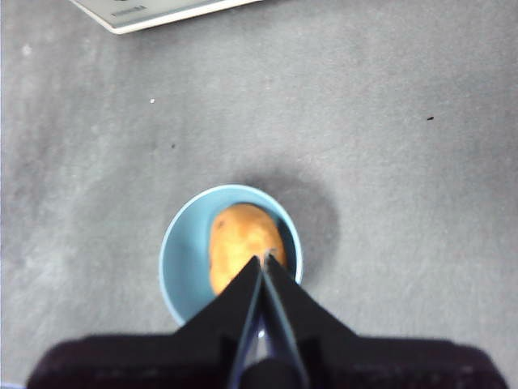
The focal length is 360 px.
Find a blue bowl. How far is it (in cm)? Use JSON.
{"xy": [186, 288], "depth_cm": 30.5}
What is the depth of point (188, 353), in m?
0.055
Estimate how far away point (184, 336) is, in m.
0.067
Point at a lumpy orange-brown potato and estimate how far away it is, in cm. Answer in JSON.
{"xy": [244, 231], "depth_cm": 27.8}
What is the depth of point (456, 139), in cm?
29.1
